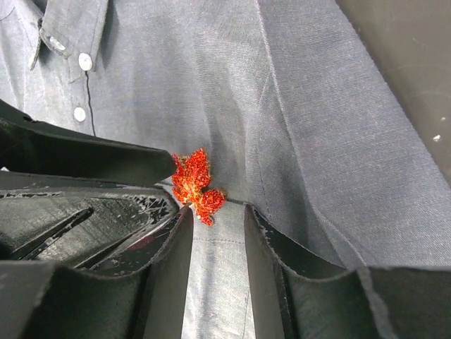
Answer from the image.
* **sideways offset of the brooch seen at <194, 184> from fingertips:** Left 14 millimetres
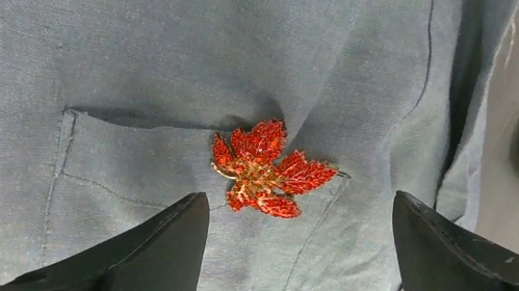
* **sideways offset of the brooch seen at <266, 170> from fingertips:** Left 12 millimetres
